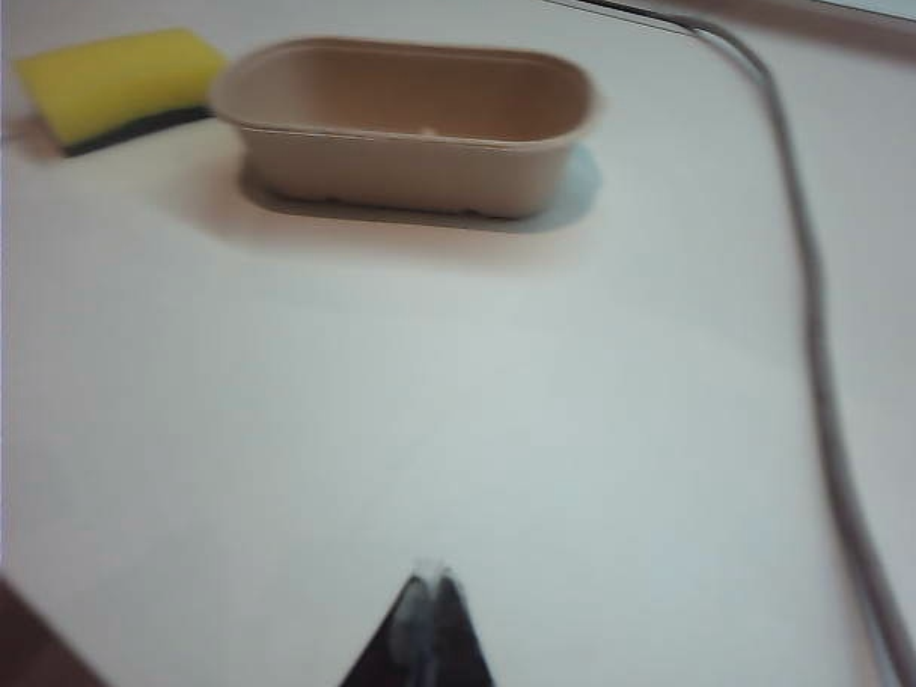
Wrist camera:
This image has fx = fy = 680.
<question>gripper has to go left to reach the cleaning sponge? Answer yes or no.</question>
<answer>yes</answer>
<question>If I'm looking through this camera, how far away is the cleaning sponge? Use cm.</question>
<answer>~37.2 cm</answer>
